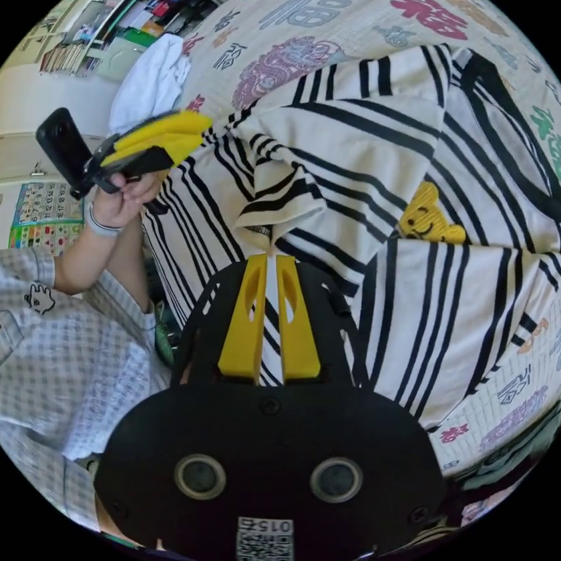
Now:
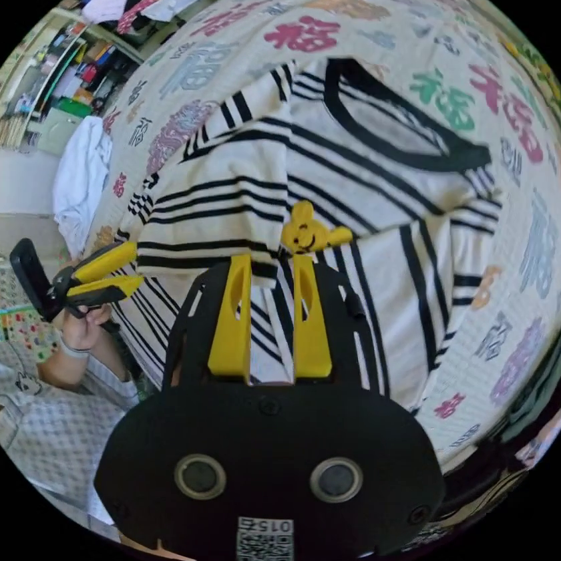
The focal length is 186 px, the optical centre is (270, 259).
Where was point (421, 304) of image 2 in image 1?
[490, 330]
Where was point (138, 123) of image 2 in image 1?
[228, 48]
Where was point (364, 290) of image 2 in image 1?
[454, 299]
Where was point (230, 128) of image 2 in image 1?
moved
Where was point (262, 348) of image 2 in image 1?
hidden
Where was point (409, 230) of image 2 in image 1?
[509, 255]
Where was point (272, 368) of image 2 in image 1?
hidden
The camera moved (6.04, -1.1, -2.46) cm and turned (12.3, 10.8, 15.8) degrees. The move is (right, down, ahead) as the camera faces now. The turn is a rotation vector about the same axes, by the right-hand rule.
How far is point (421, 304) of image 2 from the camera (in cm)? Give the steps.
Same point in image 1: (490, 330)
Lens distortion: too large to triangulate
Depth ≈ 14.8 cm
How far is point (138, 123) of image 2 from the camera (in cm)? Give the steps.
Same point in image 1: (228, 48)
Lens distortion: too large to triangulate
Depth ≈ 26.5 cm
